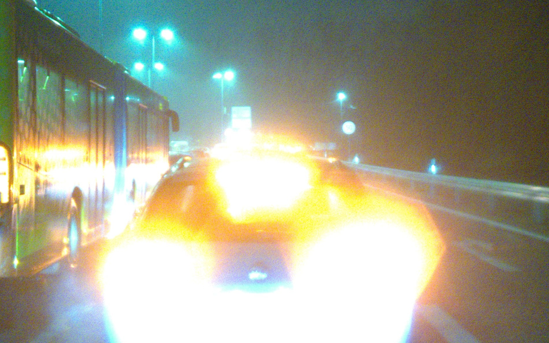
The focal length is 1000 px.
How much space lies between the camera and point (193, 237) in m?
5.28

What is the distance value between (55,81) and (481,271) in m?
6.24

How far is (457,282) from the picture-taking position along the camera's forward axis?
1179 cm

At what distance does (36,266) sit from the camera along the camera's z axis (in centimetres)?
904

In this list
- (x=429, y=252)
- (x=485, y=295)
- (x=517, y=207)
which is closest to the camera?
(x=485, y=295)

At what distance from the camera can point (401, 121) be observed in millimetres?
73173

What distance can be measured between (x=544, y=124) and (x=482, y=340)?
28477 mm

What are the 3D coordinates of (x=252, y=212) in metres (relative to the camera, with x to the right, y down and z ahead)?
(-0.12, 0.21, 5.23)

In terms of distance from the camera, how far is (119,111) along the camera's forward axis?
1505 cm

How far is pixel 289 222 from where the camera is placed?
5.49 m

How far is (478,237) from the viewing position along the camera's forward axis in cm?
1738

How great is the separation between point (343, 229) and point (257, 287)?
1.86 ft

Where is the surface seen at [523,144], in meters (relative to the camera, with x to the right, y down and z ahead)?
(9.60, -1.04, 38.50)

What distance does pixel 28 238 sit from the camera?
28.3ft

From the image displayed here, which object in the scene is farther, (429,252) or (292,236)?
(429,252)

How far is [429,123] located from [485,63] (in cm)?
2133

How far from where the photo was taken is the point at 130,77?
16065 mm

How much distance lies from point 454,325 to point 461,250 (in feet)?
22.0

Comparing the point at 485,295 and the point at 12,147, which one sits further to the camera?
the point at 485,295

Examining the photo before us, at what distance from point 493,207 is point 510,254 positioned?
11832 mm

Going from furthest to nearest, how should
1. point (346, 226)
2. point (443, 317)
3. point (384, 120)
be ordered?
point (384, 120) → point (443, 317) → point (346, 226)

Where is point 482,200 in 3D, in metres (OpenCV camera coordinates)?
(5.84, 0.82, 28.16)

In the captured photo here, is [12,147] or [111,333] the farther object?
[12,147]
